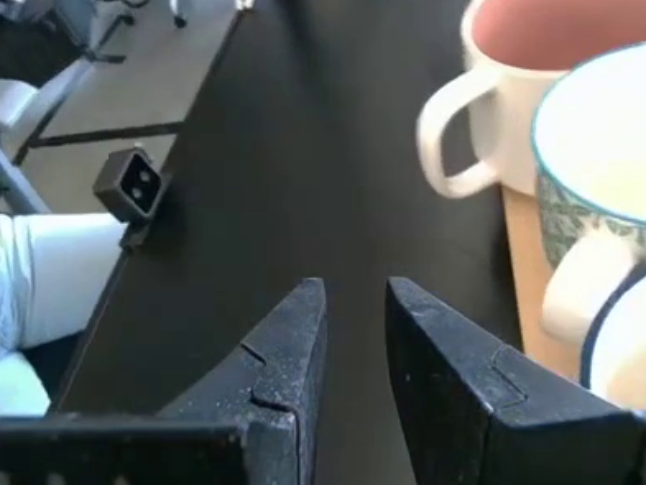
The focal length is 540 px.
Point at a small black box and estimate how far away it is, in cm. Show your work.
Pixel: (135, 181)
Opposite edges: (115, 218), (146, 155)
Span in the image = √((146 − 115)² + (218 − 155)²) = 70 px
Actual span ≈ 5.9 cm
Distance = focal length × actual span ÷ span in the image = 540 × 5.9 ÷ 70 = 45.5 cm
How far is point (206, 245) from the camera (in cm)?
40.5
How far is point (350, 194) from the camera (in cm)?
39.1
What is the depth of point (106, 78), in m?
2.082
